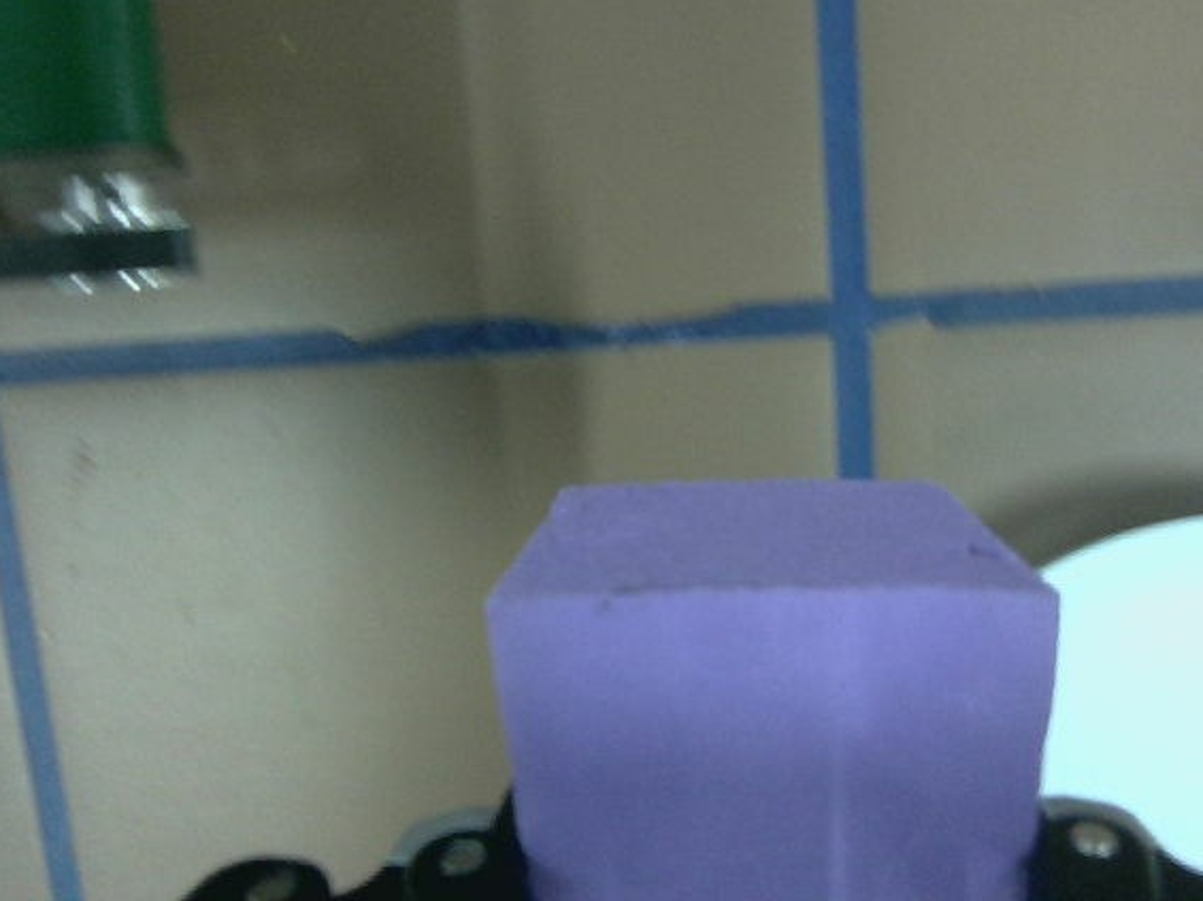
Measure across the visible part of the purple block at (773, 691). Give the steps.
Actual size: about 6.0 cm
Edge pixels: (499, 691), (1050, 691)
Size in pixels = 1050 - 499 = 551 px
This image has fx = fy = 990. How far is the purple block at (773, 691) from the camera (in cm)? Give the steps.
Depth = focal length * actual size / size in pixels = 990 * 6.0 / 551 = 10.8 cm
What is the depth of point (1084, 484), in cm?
26.2
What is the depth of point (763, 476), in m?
0.267
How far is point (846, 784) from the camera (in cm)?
10.8
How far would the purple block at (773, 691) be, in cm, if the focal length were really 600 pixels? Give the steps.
Depth = focal length * actual size / size in pixels = 600 * 6.0 / 551 = 6.5 cm
